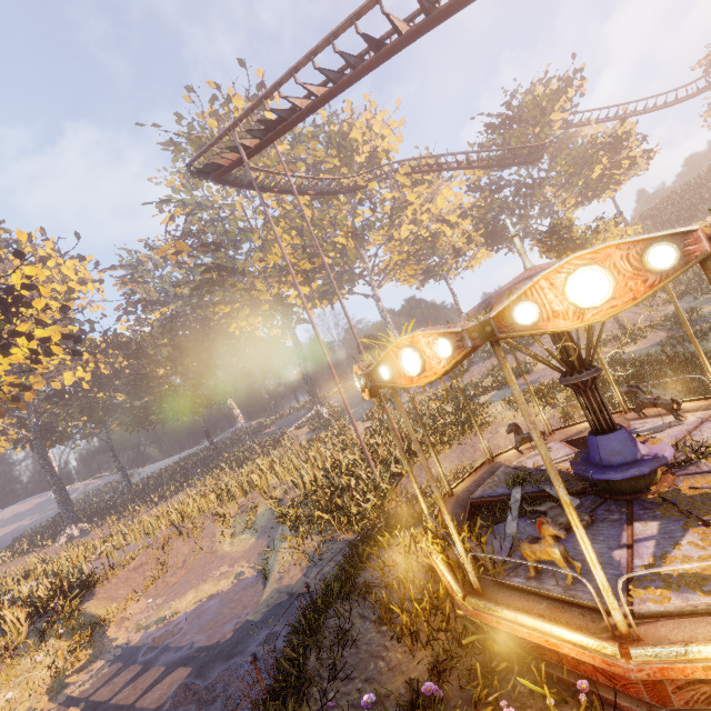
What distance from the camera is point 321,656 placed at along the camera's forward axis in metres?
6.52

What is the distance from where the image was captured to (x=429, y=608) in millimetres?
6422

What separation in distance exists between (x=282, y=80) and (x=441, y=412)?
16.1 m

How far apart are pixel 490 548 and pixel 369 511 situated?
7.21 m

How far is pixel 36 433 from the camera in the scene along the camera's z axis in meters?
40.8

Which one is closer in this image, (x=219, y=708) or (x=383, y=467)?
(x=219, y=708)

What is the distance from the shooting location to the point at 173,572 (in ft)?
54.2

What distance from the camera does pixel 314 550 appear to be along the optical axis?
467 inches

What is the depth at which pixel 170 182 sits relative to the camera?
1663 inches

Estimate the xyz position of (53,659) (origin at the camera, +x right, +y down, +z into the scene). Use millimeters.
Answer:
(-9903, 9976, 11672)

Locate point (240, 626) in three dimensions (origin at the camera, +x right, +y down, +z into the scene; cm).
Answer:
(-343, 807, 1061)

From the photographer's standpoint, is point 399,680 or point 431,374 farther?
point 399,680

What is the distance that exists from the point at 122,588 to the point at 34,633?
308cm

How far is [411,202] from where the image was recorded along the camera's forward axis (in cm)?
3884

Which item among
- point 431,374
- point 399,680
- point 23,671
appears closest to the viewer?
point 431,374

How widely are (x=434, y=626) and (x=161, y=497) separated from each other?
1667 inches

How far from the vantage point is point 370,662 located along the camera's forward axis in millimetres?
6117

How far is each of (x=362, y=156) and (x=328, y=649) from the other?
149 ft

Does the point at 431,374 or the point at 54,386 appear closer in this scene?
the point at 431,374

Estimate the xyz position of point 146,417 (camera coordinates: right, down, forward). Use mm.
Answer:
(-23783, 7003, 40375)

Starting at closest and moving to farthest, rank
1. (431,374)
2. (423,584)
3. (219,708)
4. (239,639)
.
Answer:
(431,374)
(423,584)
(219,708)
(239,639)

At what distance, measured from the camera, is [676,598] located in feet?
13.0

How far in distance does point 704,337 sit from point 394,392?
1594cm
